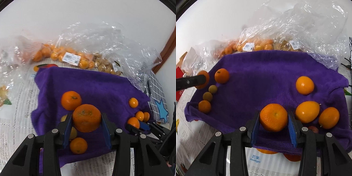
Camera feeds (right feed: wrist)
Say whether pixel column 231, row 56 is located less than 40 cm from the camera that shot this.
Yep
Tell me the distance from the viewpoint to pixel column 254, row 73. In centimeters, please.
About 21.0 cm
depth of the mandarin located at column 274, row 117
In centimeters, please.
About 9.8 cm
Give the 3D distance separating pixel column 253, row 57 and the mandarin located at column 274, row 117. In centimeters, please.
About 18.7 cm
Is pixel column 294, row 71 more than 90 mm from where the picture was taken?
Yep
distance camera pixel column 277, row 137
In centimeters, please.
About 10.8 cm
